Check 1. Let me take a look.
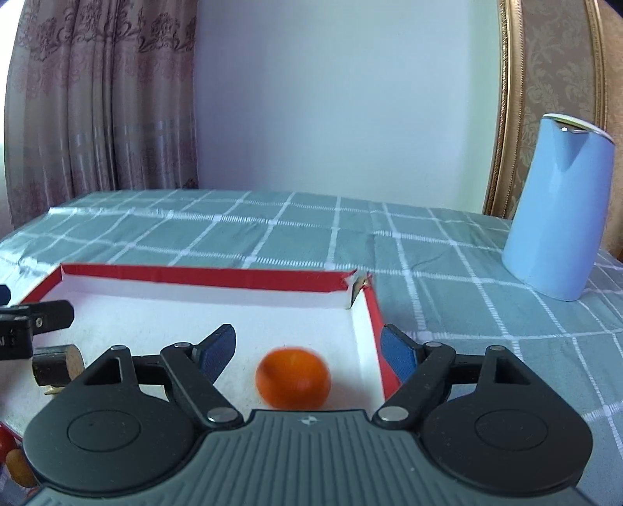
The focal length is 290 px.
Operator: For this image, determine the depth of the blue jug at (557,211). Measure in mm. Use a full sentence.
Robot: The z-distance from the camera to the blue jug at (557,211) is 259 millimeters.
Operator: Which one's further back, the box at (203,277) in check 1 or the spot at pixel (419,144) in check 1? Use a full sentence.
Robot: Of the pair the box at (203,277) in check 1 and the spot at pixel (419,144) in check 1, the one farther out is the spot at pixel (419,144) in check 1.
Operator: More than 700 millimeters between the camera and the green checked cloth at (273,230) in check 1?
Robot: no
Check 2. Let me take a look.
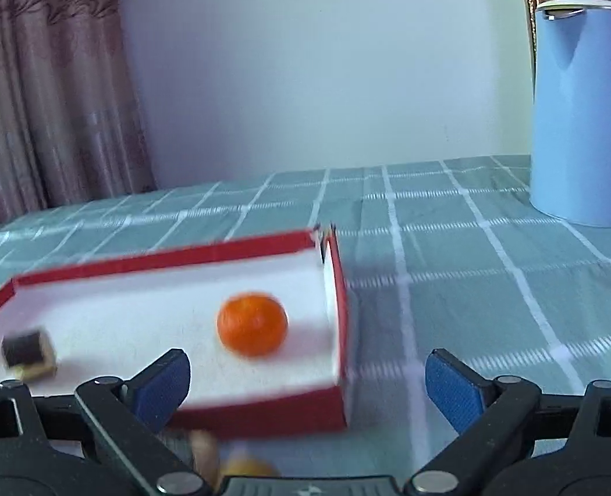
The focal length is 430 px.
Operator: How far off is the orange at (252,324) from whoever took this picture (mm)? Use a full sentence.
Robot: The z-distance from the camera to the orange at (252,324) is 257 millimeters.
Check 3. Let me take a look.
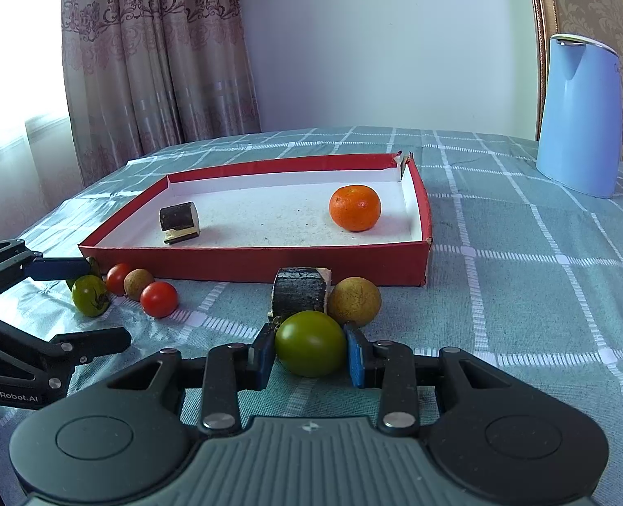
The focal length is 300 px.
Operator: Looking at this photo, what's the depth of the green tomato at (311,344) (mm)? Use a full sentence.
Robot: The distance between the lens and the green tomato at (311,344) is 120 millimeters.
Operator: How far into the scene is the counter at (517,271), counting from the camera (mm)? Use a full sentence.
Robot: Looking through the camera, the counter at (517,271) is about 193 millimeters away.
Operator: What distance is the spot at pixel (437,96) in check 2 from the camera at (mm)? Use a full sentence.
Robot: From where the picture was taken, the spot at pixel (437,96) in check 2 is about 1016 millimeters away.
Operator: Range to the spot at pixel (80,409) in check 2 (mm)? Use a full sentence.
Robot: The z-distance from the camera to the spot at pixel (80,409) in check 2 is 79 millimeters.
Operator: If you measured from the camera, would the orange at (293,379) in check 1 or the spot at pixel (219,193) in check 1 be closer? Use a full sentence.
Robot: Checking the orange at (293,379) in check 1 against the spot at pixel (219,193) in check 1, the one with less depth is the orange at (293,379) in check 1.
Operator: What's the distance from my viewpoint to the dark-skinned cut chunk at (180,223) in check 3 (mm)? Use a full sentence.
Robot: By my estimate, the dark-skinned cut chunk at (180,223) in check 3 is 268 millimeters from the camera.
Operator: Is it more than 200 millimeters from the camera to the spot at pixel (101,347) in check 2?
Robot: yes
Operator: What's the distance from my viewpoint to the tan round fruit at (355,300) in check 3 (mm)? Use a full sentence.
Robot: Along the camera's viewing axis, the tan round fruit at (355,300) in check 3 is 162 millimeters out.
